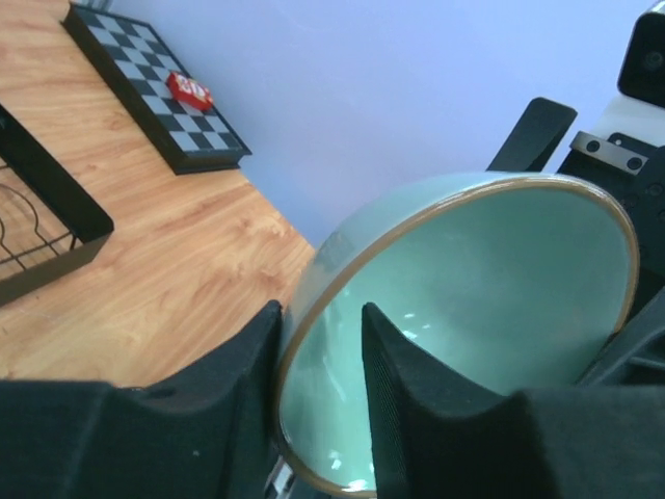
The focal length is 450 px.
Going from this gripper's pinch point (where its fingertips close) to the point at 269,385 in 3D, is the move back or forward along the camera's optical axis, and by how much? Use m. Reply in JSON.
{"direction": "back", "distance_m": 0.033}

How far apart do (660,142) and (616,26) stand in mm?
523

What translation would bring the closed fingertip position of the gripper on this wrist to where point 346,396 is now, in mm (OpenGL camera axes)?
(9, -30, -3)

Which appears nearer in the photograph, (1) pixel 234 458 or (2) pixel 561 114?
(1) pixel 234 458

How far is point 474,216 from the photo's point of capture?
14.2 cm

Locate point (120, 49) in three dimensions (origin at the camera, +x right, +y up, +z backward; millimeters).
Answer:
(-329, 309, -684)

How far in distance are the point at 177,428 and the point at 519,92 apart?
0.724 metres

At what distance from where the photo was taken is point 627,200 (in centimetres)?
20.1

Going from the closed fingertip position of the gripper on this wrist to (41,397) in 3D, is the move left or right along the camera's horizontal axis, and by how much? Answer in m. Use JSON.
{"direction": "left", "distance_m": 0.018}

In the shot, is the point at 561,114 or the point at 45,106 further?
the point at 45,106

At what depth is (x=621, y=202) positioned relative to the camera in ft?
0.662

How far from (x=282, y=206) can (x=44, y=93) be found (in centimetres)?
40.8

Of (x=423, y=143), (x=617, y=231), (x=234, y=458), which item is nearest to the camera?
(x=234, y=458)

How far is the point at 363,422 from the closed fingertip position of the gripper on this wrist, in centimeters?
4.3

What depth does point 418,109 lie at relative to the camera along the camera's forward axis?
2.342ft

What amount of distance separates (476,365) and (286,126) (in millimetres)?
686

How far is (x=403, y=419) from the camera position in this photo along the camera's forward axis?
0.084m

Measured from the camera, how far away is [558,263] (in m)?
0.147

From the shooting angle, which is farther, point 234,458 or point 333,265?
point 333,265

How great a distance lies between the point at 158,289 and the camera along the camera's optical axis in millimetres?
501

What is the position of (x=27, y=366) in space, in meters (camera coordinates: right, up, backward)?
(-0.250, -0.096, -0.357)

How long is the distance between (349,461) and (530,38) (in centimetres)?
67.0

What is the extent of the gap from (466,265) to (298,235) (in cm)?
64.3

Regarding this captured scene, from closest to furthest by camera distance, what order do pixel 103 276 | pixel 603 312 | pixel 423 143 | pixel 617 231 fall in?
pixel 617 231
pixel 603 312
pixel 103 276
pixel 423 143

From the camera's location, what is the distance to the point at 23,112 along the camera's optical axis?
1.709 ft

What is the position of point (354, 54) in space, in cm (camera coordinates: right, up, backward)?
(3.5, 30.9, -71.4)

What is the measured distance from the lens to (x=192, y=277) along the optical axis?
54.8 cm
